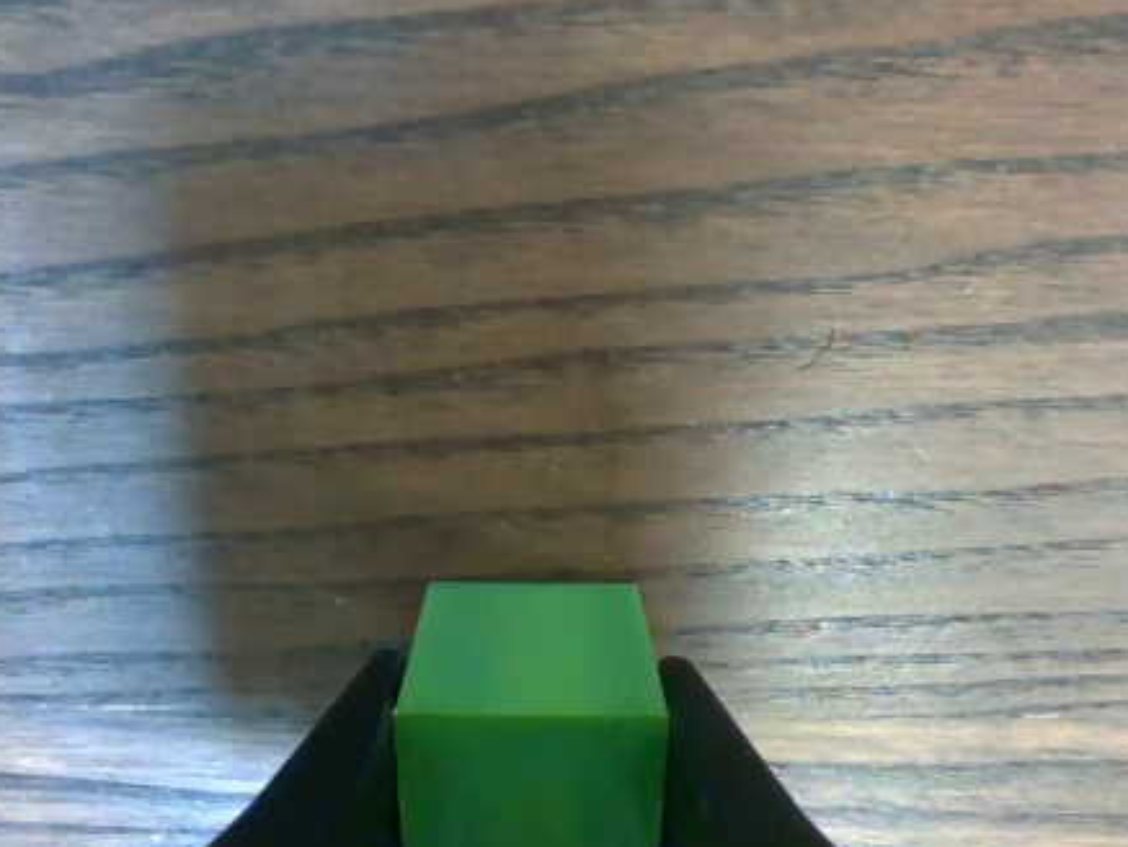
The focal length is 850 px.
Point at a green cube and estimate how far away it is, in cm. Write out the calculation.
Position in the image: (530, 708)
Endpoints: (398, 743), (664, 743)
Size in the image = 664 − 398 = 266 px
True size ≈ 2.5 cm
Depth = focal length × true size / size in the image = 850 × 2.5 / 266 = 8.0 cm
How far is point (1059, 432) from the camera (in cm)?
9.9
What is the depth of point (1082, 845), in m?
0.118
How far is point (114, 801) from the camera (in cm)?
11.5
